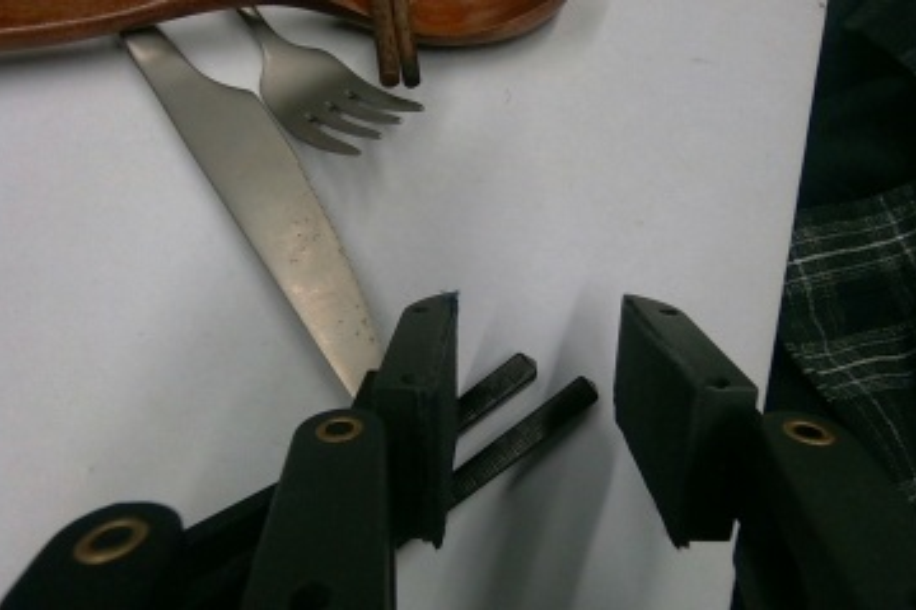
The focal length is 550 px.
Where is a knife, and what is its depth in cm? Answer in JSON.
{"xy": [230, 133], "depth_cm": 13.6}
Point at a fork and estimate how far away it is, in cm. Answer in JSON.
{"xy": [314, 92], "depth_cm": 14.1}
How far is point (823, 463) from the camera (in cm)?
6.1
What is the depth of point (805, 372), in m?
0.191
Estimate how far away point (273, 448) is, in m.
0.113
